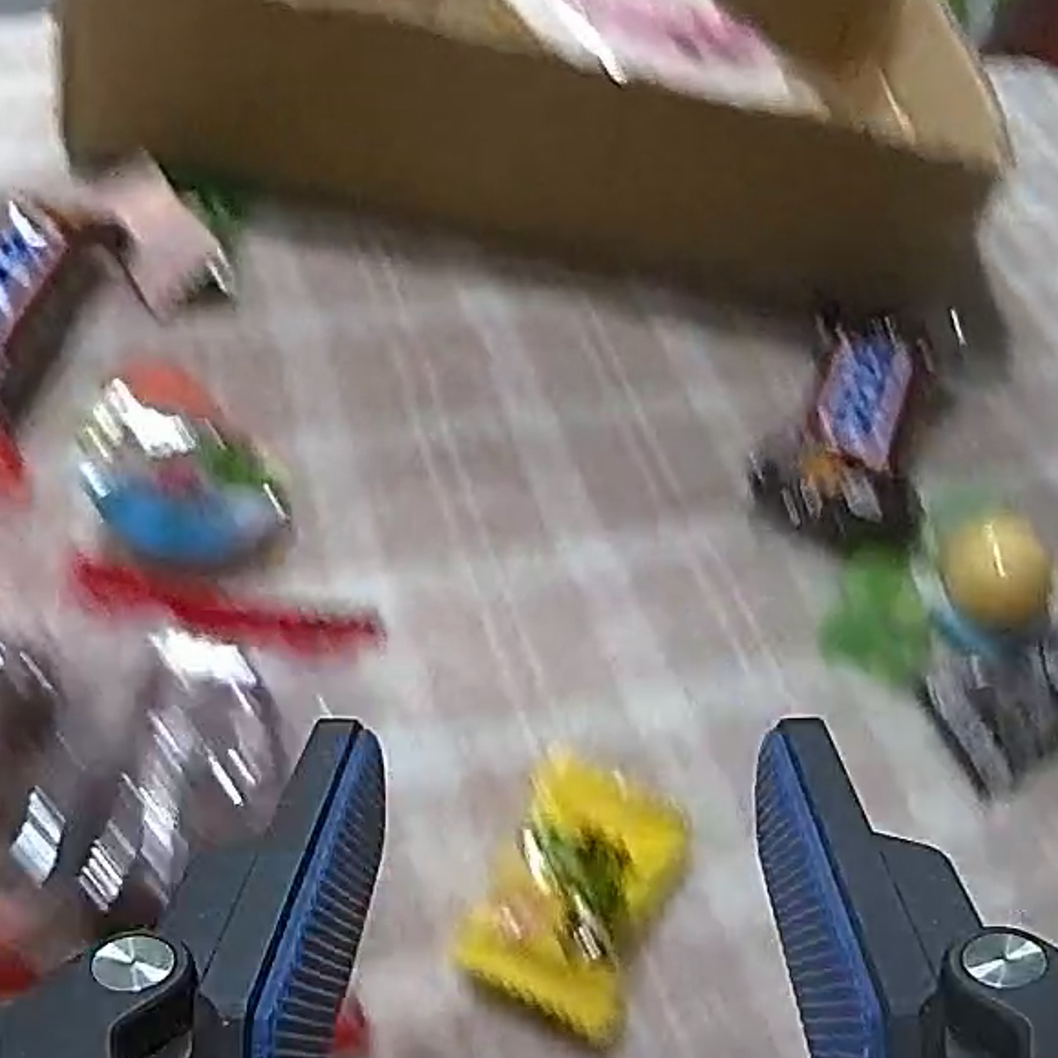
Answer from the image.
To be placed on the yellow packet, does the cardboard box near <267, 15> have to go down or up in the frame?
down
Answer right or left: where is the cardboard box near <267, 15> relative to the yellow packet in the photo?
left
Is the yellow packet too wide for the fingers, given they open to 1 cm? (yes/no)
yes
